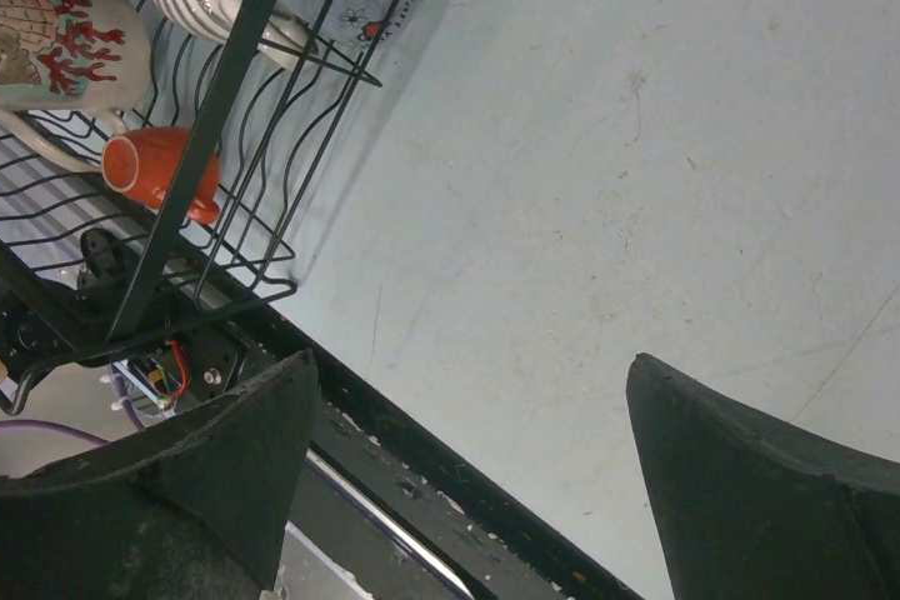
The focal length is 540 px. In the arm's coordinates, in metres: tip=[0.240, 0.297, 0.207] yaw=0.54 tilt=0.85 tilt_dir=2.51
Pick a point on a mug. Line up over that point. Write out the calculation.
Mug: pixel (40, 55)
Where the gripper would land: (604, 288)
Gap right in the picture ~ -0.347 m
Gap up in the picture ~ 0.149 m
Picture right, in the arm's axes = (cos(yaw), sin(yaw)) = (cos(0.54), sin(0.54)) = (0.858, 0.514)
Picture up, in the arm's axes = (-sin(yaw), cos(yaw)) = (-0.514, 0.858)
Move = gap right * picture right + gap up * picture up = -0.347 * (0.858, 0.514) + 0.149 * (-0.514, 0.858) = (-0.374, -0.051) m
Goal = tip + move = (0.240, 0.297) + (-0.374, -0.051) = (-0.134, 0.246) m
Distance to move = sqrt((-0.374)**2 + (-0.051)**2) = 0.377 m
Lined up before moving (within 0.02 m)? 0.377 >= 0.02, so no
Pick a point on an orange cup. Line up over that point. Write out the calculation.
Orange cup: pixel (143, 153)
Where the gripper would land: (604, 288)
Gap right in the picture ~ -0.294 m
Gap up in the picture ~ 0.087 m
Picture right, in the arm's axes = (cos(yaw), sin(yaw)) = (cos(0.54), sin(0.54)) = (0.858, 0.514)
Picture up, in the arm's axes = (-sin(yaw), cos(yaw)) = (-0.514, 0.858)
Move = gap right * picture right + gap up * picture up = -0.294 * (0.858, 0.514) + 0.087 * (-0.514, 0.858) = (-0.297, -0.076) m
Goal = tip + move = (0.240, 0.297) + (-0.297, -0.076) = (-0.057, 0.221) m
Distance to move = sqrt((-0.297)**2 + (-0.076)**2) = 0.307 m
Lined up before moving (within 0.02 m)? 0.307 >= 0.02, so no
